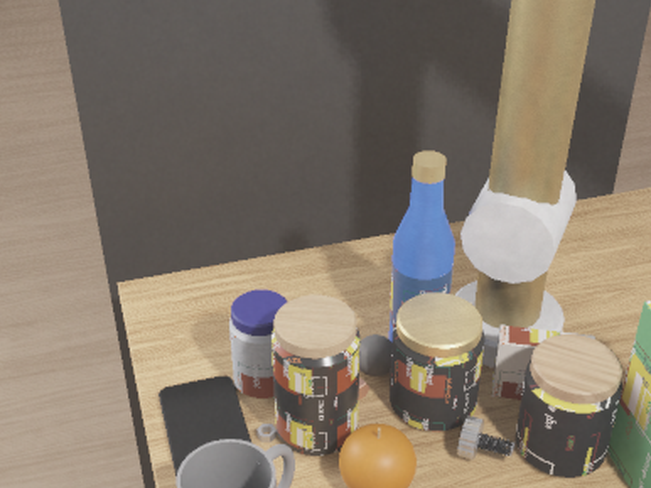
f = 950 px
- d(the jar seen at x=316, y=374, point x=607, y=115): 702 mm
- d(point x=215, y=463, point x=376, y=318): 320 mm
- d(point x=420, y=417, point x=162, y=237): 474 mm
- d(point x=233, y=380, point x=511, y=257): 305 mm
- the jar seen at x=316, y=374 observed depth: 820 mm
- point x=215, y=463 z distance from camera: 782 mm
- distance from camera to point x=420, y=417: 898 mm
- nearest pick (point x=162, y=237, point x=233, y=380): Point x=233, y=380
